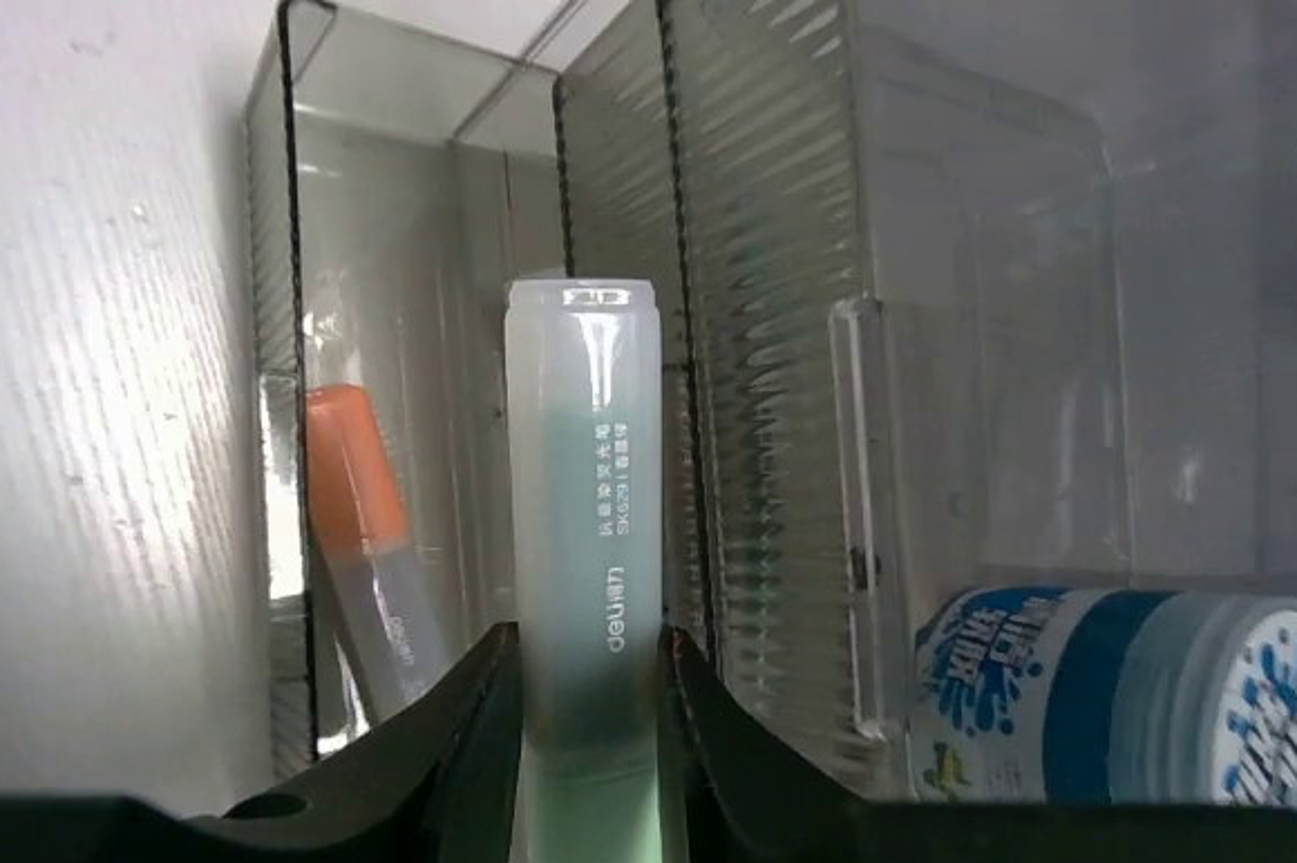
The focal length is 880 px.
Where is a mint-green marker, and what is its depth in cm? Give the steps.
Pixel: (589, 674)
Edges: (520, 629), (661, 625)
Size in pixels = √((661 - 520)² + (629 - 625)²) = 141 px
True size ≈ 2.3 cm
Distance from the camera = focal length × true size / size in pixels = 880 × 2.3 / 141 = 14.4 cm
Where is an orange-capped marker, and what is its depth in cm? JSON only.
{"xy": [363, 539], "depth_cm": 23.5}
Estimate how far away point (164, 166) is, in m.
0.228
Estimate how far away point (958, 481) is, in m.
0.238
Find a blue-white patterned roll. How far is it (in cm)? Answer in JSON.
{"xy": [1132, 696], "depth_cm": 16.8}
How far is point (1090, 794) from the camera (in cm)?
16.7
